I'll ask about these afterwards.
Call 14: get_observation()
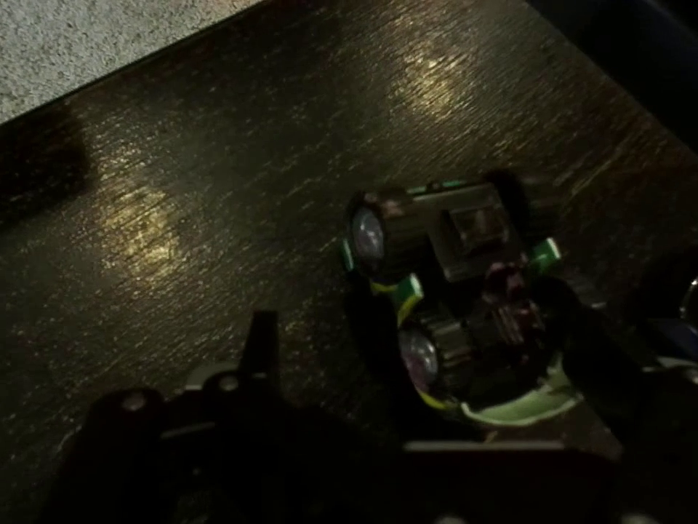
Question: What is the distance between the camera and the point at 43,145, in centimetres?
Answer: 18.6 centimeters.

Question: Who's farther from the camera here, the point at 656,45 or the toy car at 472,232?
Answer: Looks like the point at 656,45.

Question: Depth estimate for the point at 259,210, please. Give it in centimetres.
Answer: About 19.8 centimeters from the camera.

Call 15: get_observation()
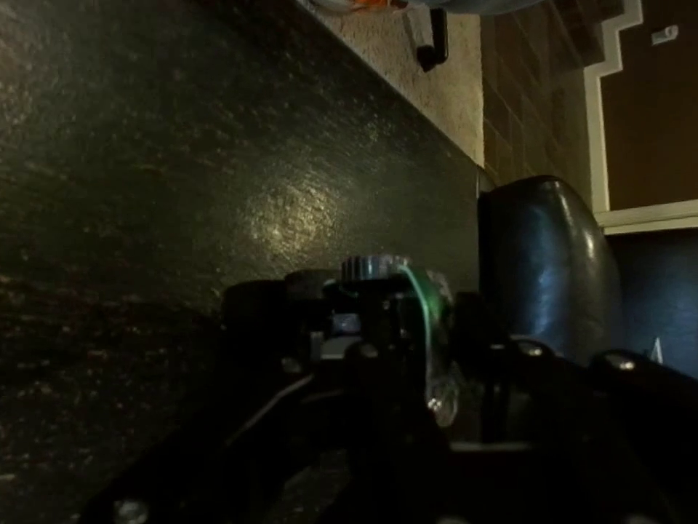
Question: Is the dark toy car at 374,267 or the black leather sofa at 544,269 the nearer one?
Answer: The nearer one is the dark toy car.

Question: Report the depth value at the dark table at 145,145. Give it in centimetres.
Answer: The dark table at 145,145 sits about 17.0 centimeters away.

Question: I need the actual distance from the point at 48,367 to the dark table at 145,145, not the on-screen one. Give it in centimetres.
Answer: Roughly 7.4 centimeters.

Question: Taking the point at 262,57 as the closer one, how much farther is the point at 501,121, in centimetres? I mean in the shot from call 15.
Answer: By about 147.1 centimeters.

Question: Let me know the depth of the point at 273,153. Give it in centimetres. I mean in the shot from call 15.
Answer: Around 22.0 centimeters.

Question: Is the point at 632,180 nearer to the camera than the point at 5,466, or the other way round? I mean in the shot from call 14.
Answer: Closer: the point at 5,466

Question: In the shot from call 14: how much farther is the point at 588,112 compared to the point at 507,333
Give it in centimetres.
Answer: 11.0 centimeters, approximately.

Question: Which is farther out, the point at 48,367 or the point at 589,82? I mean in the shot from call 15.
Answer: The point at 589,82, by depth.

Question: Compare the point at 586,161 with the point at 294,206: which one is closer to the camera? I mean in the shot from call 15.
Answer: The point at 294,206.

